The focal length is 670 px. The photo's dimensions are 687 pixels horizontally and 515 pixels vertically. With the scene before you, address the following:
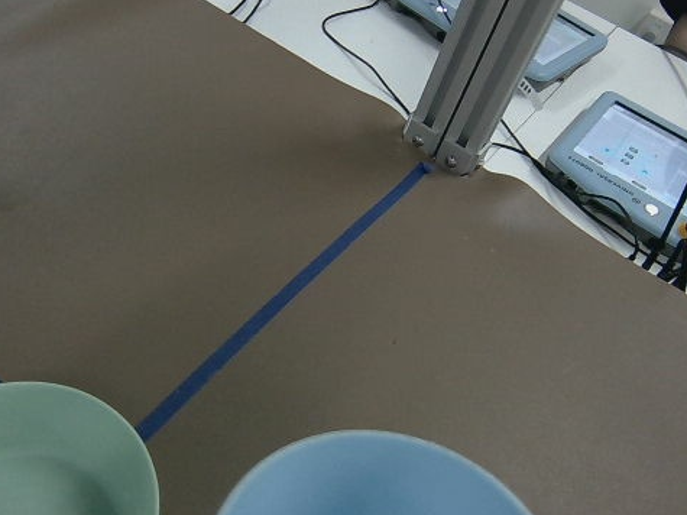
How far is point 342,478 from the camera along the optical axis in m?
0.17

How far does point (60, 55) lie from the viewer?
573 mm

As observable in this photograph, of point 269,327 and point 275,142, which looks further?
point 275,142

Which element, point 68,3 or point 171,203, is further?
point 68,3

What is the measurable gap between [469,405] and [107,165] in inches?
12.29

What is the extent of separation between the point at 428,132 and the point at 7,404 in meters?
0.41

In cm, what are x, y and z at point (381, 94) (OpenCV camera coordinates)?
(4.0, -17.3, 71.7)

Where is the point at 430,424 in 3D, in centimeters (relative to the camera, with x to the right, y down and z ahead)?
(5.3, 10.2, 41.0)

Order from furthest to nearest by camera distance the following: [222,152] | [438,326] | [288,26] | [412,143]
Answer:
[288,26]
[412,143]
[222,152]
[438,326]

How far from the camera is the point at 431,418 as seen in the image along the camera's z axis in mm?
413

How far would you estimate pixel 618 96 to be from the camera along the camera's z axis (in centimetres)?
83.3

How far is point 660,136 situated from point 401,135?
361mm

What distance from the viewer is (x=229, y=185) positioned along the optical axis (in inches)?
20.18

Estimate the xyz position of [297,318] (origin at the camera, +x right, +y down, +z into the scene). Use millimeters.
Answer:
(-31, 41, 440)

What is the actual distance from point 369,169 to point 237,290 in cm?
18.0

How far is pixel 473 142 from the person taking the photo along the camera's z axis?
1.872 feet

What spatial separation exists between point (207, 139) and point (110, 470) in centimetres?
30.4

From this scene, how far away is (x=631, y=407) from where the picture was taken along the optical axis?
1.505 ft

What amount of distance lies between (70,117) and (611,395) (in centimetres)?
45.2

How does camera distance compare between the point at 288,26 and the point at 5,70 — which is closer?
the point at 5,70

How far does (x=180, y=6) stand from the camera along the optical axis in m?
0.68

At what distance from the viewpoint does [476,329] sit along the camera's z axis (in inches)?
18.61

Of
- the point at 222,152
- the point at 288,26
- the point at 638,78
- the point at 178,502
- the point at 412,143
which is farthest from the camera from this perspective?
the point at 638,78
